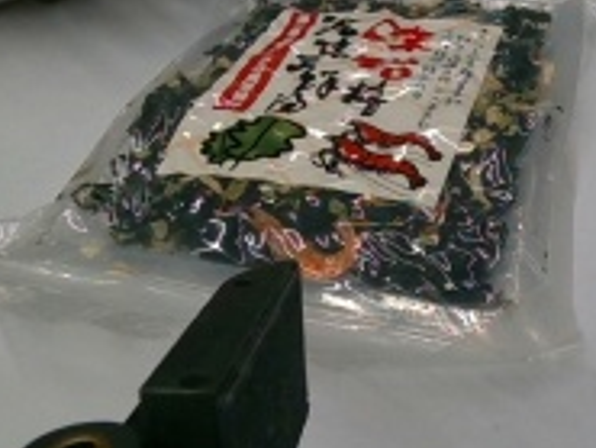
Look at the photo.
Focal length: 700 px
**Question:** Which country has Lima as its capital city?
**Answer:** Lima is the capital city of Peru.

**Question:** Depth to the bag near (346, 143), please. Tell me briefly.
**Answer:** The camera depth at the bag near (346, 143) is 0.239 m.

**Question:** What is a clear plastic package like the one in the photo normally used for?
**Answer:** It is normally used to hold and protect its contents while letting people see them.

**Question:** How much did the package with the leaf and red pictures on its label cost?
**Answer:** I can't tell what it cost, because no price can be made out in the photo.

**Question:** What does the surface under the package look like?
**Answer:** It is a plain, pale whitish-grey surface.

